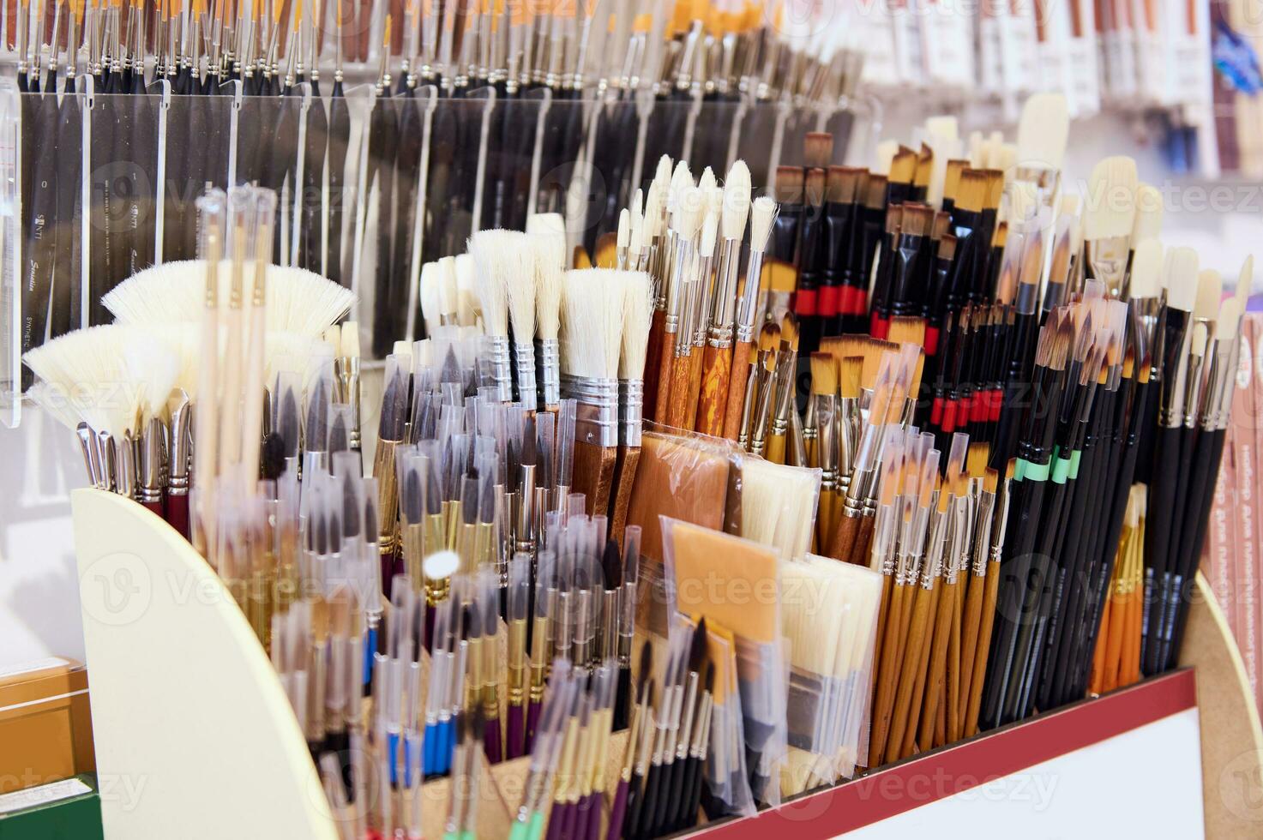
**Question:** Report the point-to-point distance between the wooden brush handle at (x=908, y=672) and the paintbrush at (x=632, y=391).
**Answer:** About 0.210 meters.

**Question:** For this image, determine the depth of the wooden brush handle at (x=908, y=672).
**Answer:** About 0.879 meters.

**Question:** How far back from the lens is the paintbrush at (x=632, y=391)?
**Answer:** About 0.859 meters.

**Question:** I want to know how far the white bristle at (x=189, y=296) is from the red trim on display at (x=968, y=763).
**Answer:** About 0.480 meters.

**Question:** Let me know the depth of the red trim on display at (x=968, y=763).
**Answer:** About 0.898 meters.

